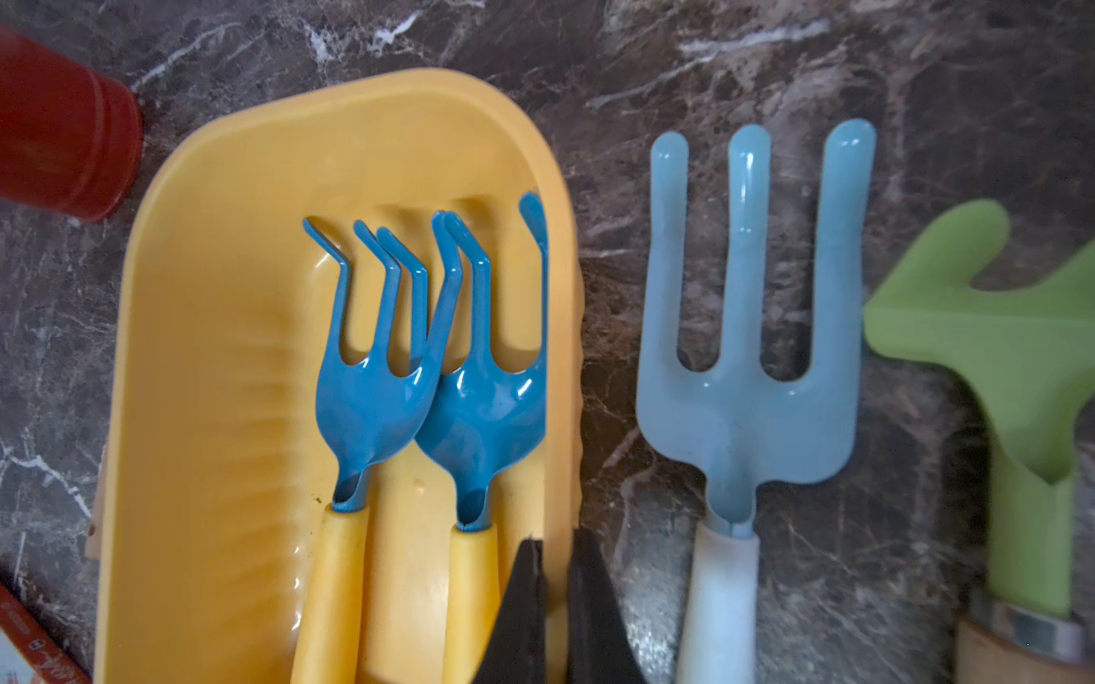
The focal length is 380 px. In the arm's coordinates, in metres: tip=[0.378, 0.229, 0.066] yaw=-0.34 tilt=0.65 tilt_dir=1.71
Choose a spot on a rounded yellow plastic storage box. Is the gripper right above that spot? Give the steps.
Rounded yellow plastic storage box: pixel (177, 297)
Where the gripper would land: (591, 501)
Error right in the image ≈ -0.137 m
Error up in the image ≈ 0.069 m
Image right, in the arm's axes = (cos(yaw), sin(yaw)) = (cos(-0.34), sin(-0.34)) = (0.943, -0.333)
Image up, in the arm's axes = (-sin(yaw), cos(yaw)) = (0.333, 0.943)
Move = error right · image right + error up · image up = -0.137 · (0.943, -0.333) + 0.069 · (0.333, 0.943) = (-0.106, 0.111) m
Target = tip + move = (0.378, 0.229) + (-0.106, 0.111) = (0.272, 0.340) m
Distance to move = √((-0.106)² + 0.111²) = 0.153 m
Lined up (within 0.02 m)? 0.153 ≥ 0.02, so no
